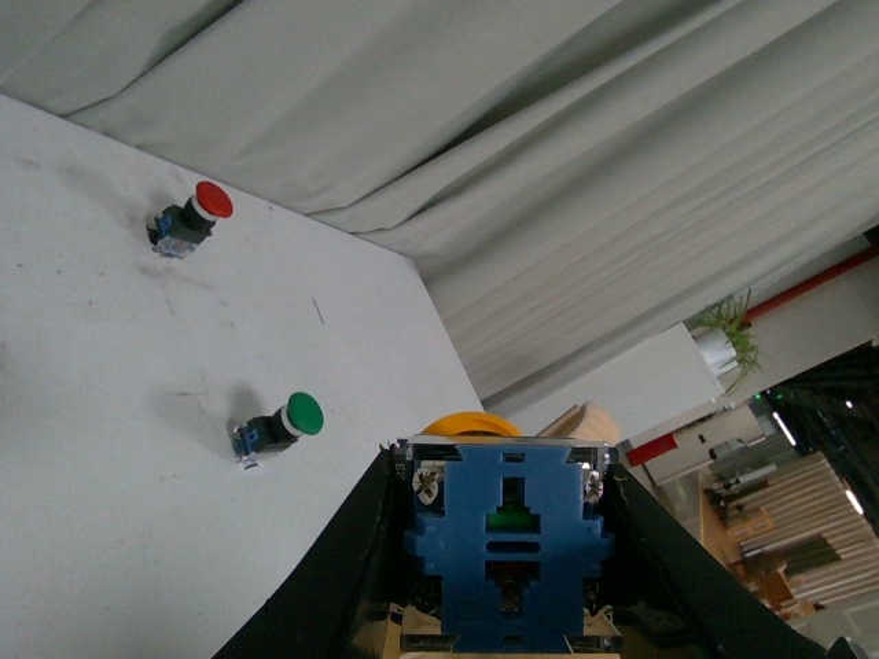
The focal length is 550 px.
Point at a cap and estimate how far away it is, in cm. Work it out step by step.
Location: (304, 411)
Endpoints: (289, 398), (320, 429)
Size in the image = sqrt((320 - 289)^2 + (429 - 398)^2) = 44 px
True size ≈ 3.7 cm
Distance from the camera = focal length * true size / size in the image = 550 * 3.7 / 44 = 46.2 cm
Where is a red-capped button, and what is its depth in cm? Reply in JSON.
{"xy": [212, 198], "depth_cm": 47.9}
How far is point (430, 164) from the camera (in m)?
0.743
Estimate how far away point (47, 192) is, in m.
0.424
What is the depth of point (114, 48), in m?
0.418
